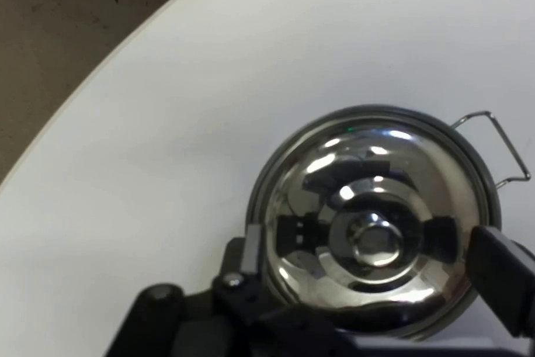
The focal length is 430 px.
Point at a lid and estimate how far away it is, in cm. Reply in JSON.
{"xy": [373, 196], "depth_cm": 17.2}
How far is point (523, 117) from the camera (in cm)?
20.0
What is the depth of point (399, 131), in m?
0.172
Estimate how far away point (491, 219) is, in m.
0.167
